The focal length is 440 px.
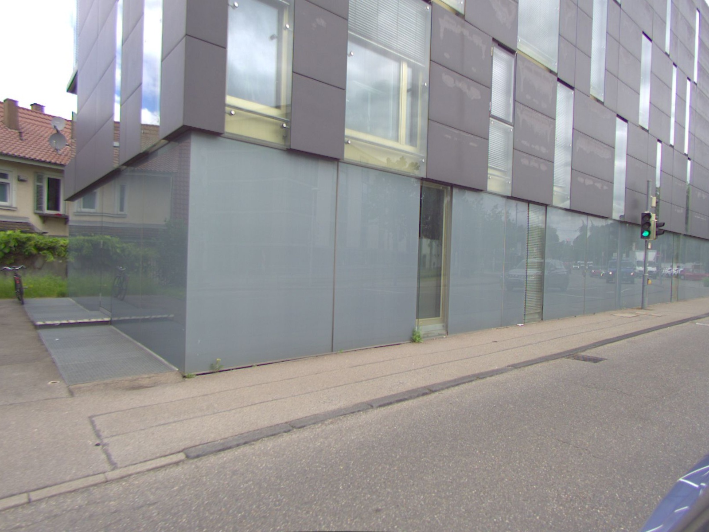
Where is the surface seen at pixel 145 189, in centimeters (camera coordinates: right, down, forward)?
(-342, -119, 706)

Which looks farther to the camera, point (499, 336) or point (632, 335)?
point (632, 335)

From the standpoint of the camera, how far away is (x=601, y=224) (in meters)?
13.7

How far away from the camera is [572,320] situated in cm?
1127

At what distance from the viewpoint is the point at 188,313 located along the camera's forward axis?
5.52 metres

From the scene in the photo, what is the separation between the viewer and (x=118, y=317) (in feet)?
30.8

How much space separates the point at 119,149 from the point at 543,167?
9.53 metres

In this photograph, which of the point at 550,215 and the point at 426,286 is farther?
the point at 550,215

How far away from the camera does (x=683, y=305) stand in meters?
16.2

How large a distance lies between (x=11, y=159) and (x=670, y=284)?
93.1 feet

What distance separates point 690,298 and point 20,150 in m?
29.7

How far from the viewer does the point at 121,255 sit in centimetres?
1727

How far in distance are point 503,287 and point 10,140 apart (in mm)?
21946

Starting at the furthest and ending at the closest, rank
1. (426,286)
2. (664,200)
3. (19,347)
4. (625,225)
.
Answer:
(664,200)
(625,225)
(426,286)
(19,347)

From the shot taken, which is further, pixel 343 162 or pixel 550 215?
pixel 550 215

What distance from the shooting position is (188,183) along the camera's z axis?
5545mm

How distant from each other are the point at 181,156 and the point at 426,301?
5.14 m

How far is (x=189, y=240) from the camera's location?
216 inches

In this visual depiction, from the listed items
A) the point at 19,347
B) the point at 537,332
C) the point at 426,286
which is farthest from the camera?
the point at 537,332

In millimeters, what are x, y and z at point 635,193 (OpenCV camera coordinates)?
(9443, -2370, 15092)

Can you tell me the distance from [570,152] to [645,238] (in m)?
6.49

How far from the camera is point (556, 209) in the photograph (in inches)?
467

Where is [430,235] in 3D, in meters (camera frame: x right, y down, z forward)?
(1.77, -0.69, 10.25)
